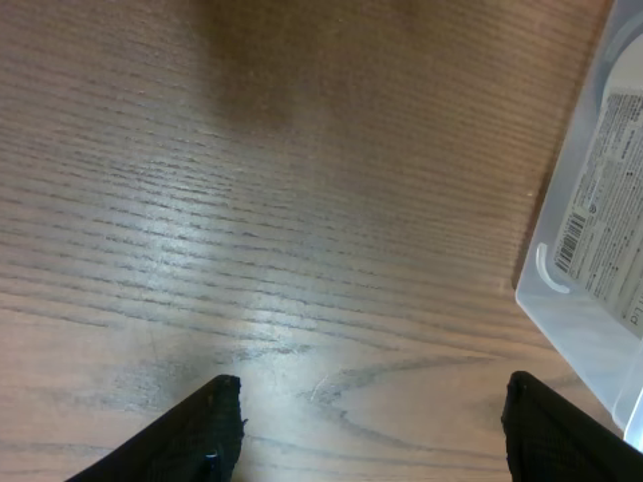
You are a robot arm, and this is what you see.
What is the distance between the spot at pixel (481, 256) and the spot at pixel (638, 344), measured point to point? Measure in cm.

8.7 centimeters.

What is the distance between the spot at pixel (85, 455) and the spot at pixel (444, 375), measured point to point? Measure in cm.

19.1 centimeters.

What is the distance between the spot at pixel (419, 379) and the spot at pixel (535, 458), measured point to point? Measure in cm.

17.3 centimeters.

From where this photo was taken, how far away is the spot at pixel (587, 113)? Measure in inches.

7.5 inches.

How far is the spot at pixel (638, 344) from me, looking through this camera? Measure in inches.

5.4 inches.

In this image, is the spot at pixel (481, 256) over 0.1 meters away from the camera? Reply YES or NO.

YES.

